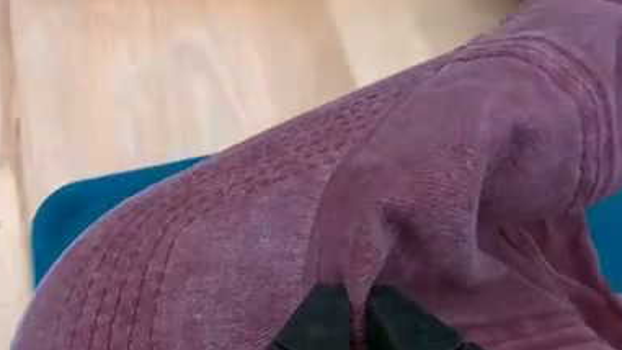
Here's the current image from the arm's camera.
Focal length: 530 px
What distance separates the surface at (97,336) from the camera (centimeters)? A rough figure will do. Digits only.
11
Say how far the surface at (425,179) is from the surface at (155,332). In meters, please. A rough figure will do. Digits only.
0.06
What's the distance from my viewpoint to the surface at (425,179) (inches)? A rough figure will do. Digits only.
4
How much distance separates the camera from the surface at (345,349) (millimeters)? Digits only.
73
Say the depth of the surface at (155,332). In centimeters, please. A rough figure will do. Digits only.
11
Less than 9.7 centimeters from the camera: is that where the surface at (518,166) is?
No.
